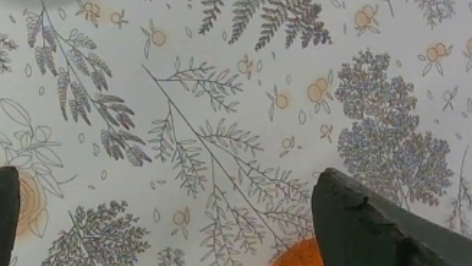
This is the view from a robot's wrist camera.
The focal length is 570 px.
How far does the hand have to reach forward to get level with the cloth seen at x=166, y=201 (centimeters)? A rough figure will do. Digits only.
9

